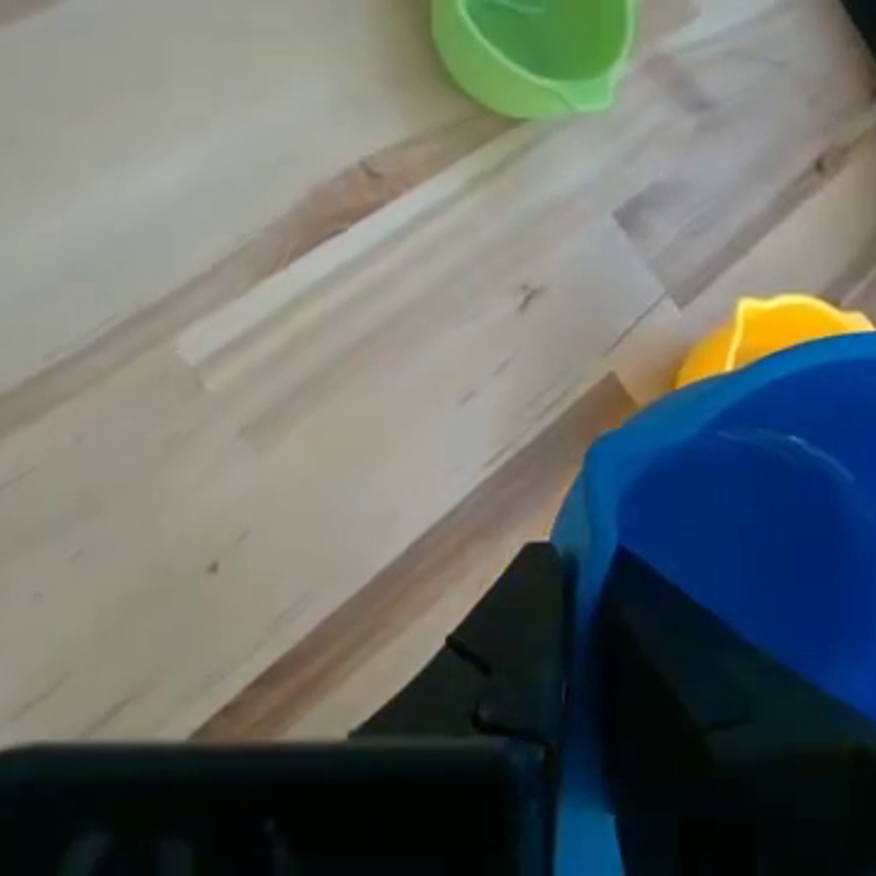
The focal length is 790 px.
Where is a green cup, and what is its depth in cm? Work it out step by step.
Position in the image: (551, 74)
Edges: (444, 59), (626, 59)
Apparent size = 626 - 444 = 182 px
Real size: about 5.9 cm
Depth = focal length * real size / apparent size = 790 * 5.9 / 182 = 25.6 cm
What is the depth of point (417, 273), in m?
0.252
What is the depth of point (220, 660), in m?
0.210
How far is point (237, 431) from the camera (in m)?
0.222
